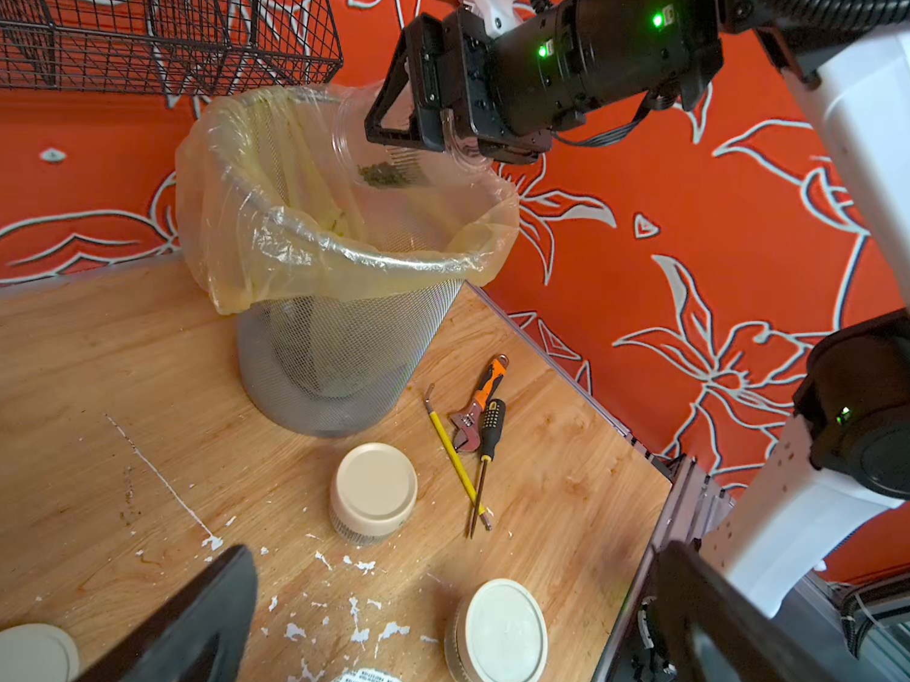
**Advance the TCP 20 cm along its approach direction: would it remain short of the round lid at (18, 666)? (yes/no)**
No

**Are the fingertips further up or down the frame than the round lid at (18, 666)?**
Up

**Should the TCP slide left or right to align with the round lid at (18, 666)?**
left

